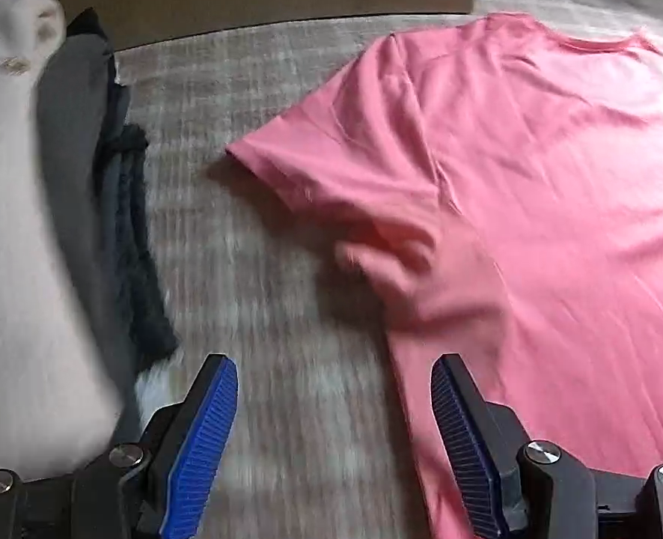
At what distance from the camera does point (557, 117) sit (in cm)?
28.4

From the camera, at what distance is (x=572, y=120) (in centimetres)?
28.3

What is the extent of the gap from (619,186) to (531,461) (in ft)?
0.843

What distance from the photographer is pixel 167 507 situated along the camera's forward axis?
0.068 metres

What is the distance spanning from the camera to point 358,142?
27.4 cm

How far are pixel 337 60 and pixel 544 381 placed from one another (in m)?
0.256

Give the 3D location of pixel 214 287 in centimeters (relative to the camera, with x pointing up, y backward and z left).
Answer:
(-0.9, -23.4, 6.1)

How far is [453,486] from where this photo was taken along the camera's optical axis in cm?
18.6

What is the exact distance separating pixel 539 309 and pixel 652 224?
112mm

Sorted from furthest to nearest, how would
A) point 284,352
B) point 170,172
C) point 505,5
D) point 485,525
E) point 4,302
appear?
point 505,5, point 170,172, point 284,352, point 4,302, point 485,525

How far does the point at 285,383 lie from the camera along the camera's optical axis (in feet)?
0.691

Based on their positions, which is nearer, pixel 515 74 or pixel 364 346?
pixel 364 346

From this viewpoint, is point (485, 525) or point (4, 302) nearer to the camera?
point (485, 525)

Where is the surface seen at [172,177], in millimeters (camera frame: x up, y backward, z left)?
(55, -265, 97)

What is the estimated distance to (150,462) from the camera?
7.6cm

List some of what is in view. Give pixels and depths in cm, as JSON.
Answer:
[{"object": "pink T-shirt", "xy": [604, 223], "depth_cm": 24.5}, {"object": "neckline", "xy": [588, 44], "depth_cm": 32.3}, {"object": "checked carpet", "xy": [281, 320], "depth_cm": 22.5}]

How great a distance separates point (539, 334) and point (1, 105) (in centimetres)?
26.5

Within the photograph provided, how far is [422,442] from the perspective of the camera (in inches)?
7.74
